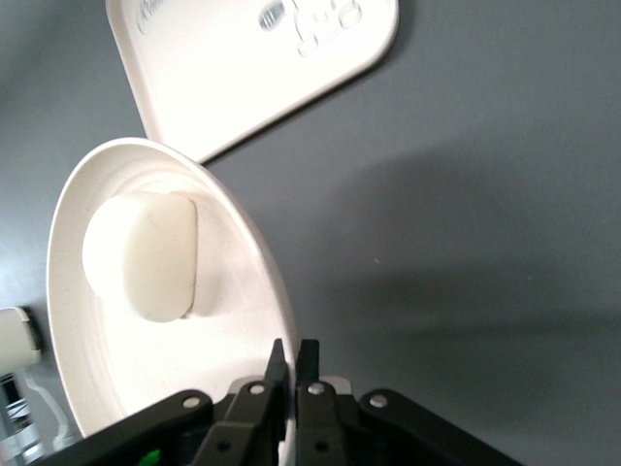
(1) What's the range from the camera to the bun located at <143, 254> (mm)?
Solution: I'd say 169mm.
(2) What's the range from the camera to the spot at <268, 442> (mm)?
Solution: I'd say 108mm.
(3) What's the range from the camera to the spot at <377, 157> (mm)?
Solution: I'd say 281mm.
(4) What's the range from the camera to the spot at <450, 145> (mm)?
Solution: I'd say 250mm.
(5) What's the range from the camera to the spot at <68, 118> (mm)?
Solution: I'd say 527mm.
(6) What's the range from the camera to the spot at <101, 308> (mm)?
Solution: I'd say 249mm.
